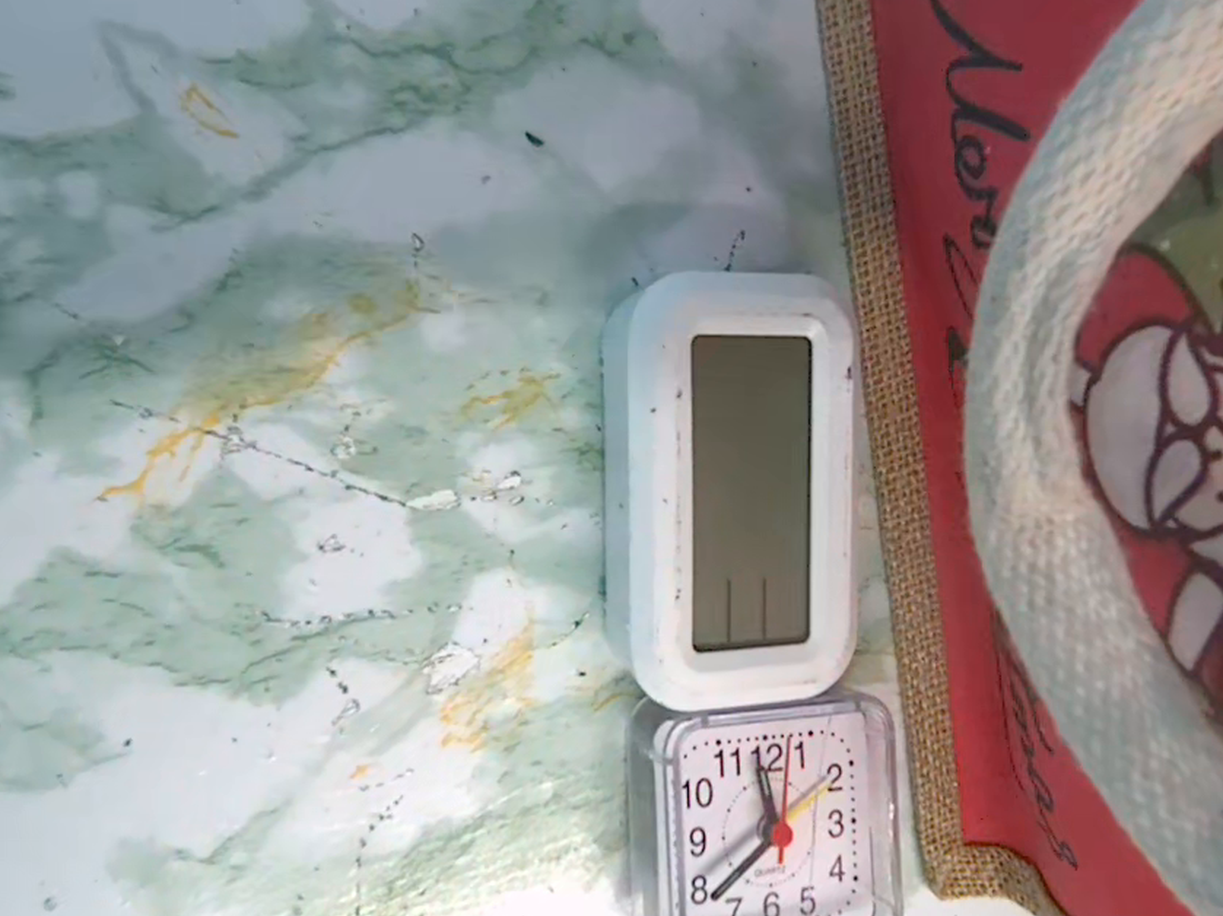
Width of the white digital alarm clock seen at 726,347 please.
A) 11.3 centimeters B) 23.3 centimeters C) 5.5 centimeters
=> C)
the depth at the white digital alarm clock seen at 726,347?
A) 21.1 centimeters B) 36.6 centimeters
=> A)
